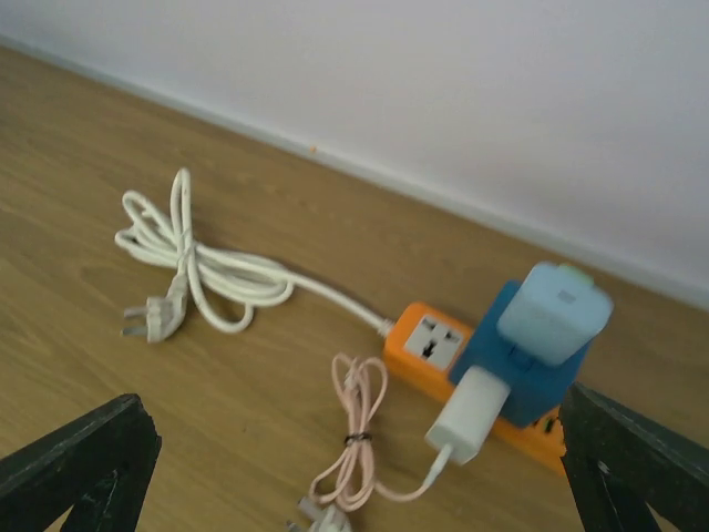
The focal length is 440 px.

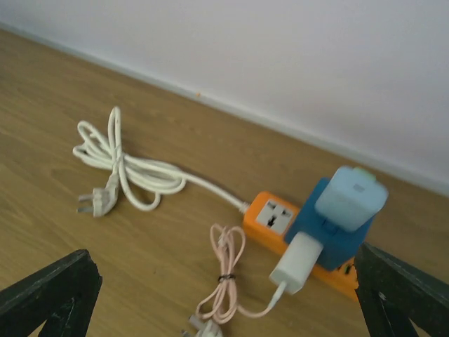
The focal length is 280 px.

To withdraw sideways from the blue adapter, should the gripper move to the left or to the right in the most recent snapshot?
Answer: Left.
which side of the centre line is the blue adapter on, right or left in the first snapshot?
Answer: Right.
